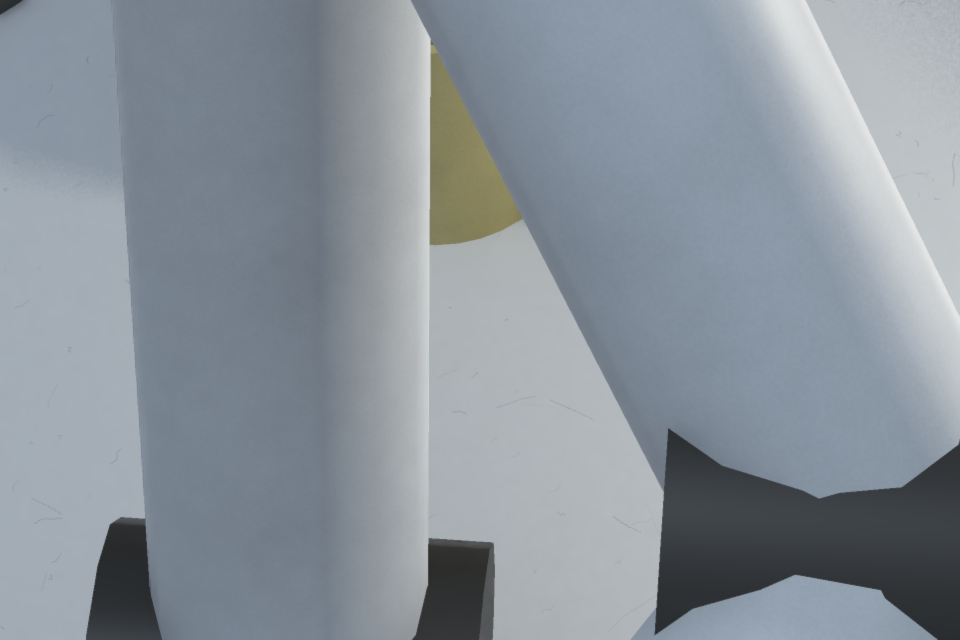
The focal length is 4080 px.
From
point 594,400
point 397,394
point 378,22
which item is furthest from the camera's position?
point 594,400

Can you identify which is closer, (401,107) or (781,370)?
(781,370)

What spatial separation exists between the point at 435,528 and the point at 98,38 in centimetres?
20.7

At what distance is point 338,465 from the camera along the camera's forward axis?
90.4cm

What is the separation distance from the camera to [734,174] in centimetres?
74.6

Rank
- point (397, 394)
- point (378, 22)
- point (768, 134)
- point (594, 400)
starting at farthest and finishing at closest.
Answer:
1. point (594, 400)
2. point (397, 394)
3. point (378, 22)
4. point (768, 134)

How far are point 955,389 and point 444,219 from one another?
0.439 meters

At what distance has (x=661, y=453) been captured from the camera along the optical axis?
2.548 ft

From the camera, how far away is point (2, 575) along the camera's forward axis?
44.93 inches

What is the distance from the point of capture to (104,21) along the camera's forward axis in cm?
125.8

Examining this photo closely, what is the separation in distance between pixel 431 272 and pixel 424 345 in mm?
288

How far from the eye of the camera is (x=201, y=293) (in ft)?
2.850

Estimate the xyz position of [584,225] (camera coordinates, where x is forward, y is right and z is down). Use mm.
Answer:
(756, 19, -18)

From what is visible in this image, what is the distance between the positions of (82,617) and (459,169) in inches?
6.69

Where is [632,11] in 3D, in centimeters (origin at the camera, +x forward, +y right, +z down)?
(73.8, 2.8, -5.6)

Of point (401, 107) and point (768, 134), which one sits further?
point (401, 107)

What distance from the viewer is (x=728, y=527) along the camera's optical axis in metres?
0.762

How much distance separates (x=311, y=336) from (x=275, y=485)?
0.154 ft

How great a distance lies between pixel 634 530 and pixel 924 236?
0.445 feet

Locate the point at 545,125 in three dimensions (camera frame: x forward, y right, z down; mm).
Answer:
(749, 12, -36)

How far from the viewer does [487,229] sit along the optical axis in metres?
1.207

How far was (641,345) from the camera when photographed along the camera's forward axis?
76.3 cm
